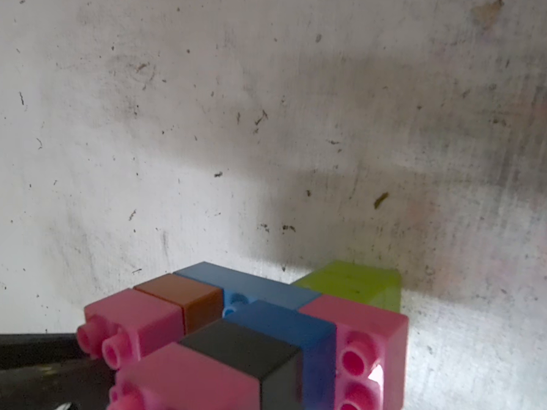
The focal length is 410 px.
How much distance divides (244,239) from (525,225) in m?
0.123

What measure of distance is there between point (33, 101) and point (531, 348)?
1.124ft

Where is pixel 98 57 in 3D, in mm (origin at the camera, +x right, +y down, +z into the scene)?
(-112, -88, 261)

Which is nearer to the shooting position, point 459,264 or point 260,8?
point 459,264

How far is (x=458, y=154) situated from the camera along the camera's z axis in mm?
154

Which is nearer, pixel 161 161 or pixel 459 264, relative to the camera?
pixel 459 264

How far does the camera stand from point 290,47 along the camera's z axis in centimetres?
18.6

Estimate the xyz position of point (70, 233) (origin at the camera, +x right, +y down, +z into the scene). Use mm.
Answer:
(-157, 21, 308)

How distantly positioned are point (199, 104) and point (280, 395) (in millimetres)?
155

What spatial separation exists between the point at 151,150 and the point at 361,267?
141 millimetres

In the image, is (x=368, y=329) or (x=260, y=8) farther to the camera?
(x=260, y=8)

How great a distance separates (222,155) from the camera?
21.5 cm

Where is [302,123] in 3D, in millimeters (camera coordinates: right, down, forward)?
(12, -34, 188)

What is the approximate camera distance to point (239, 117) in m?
0.206

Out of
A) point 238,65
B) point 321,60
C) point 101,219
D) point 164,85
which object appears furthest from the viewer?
point 101,219

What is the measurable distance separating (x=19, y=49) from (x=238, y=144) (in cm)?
22.3

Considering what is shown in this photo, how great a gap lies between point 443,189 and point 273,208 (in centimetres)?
7.7

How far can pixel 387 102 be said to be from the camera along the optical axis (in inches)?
6.54

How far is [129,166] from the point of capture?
257 millimetres

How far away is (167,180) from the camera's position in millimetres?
241

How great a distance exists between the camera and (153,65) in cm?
23.4

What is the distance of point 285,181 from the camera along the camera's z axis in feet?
0.643

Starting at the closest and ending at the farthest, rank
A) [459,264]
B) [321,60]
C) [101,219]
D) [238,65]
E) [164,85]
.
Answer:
1. [459,264]
2. [321,60]
3. [238,65]
4. [164,85]
5. [101,219]
